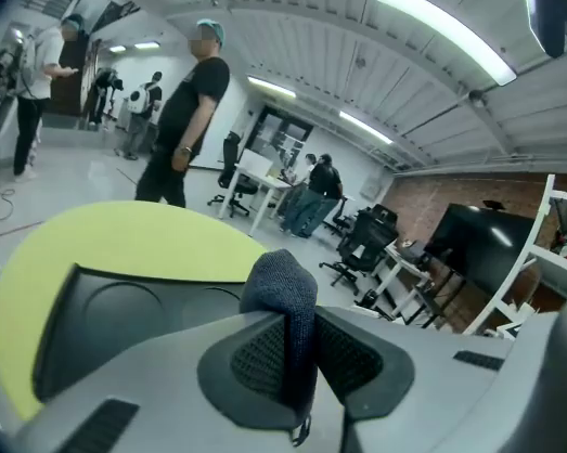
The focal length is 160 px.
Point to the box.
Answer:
(106, 315)

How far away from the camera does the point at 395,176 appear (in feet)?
14.349

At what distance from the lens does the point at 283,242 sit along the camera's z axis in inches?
99.45

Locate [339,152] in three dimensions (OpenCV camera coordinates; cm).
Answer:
(172.1, -232.6, 467.3)

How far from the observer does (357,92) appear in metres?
2.431

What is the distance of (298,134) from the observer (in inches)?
189.34

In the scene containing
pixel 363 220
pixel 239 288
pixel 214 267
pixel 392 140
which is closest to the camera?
pixel 239 288

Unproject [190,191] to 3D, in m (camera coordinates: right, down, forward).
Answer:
(-1.536, -0.575, 2.523)

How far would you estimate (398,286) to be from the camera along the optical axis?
7.530 ft

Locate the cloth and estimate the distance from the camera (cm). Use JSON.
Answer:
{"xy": [285, 300], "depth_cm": 8.9}

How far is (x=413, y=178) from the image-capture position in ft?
11.455

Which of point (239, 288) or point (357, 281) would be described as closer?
point (239, 288)

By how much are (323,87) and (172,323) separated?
13.805 ft

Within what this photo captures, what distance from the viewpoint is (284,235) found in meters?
2.795

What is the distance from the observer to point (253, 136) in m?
5.097

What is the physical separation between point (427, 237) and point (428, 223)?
0.317 metres

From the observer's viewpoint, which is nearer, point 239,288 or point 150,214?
point 239,288

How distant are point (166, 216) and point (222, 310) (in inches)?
15.35

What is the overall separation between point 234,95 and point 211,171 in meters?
2.097
